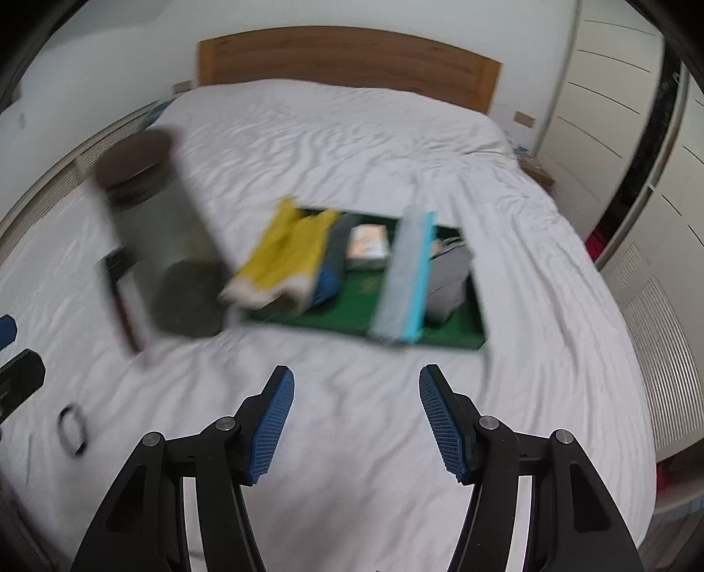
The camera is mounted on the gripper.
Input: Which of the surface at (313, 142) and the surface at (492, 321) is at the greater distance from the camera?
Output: the surface at (313, 142)
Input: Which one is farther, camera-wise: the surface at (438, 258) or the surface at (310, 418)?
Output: the surface at (438, 258)
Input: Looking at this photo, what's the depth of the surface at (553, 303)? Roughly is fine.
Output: ~278 millimetres
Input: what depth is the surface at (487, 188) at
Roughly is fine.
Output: ~491 millimetres
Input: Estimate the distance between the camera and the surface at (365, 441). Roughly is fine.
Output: ~175 millimetres
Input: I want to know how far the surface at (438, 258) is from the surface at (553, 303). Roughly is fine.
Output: ~171 millimetres
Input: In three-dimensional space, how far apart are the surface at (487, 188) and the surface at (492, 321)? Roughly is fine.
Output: ~379 millimetres
